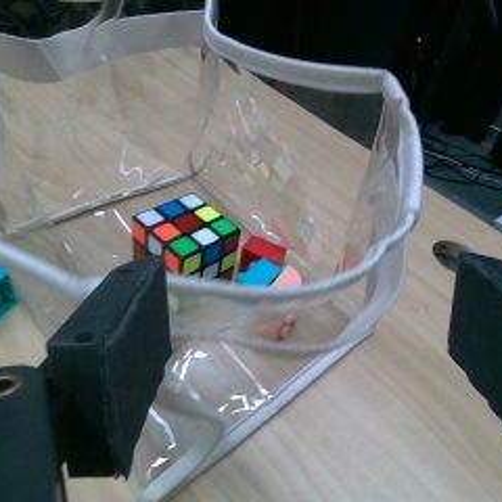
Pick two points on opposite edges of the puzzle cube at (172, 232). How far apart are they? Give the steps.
Actual size ≈ 7.4 cm
Edge pixels: (132, 229), (236, 239)
Size in pixels = √((236 - 132)² + (239 - 229)²) = 104 px
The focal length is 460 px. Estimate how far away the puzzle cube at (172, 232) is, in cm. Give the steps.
Depth = focal length × actual size / size in pixels = 460 × 7.4 / 104 = 32.7 cm
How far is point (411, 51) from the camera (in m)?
1.824
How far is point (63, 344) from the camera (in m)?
0.064
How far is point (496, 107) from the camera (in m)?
2.086
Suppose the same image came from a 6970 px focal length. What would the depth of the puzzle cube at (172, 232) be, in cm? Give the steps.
Depth = focal length × actual size / size in pixels = 6970 × 7.4 / 104 = 495.9 cm
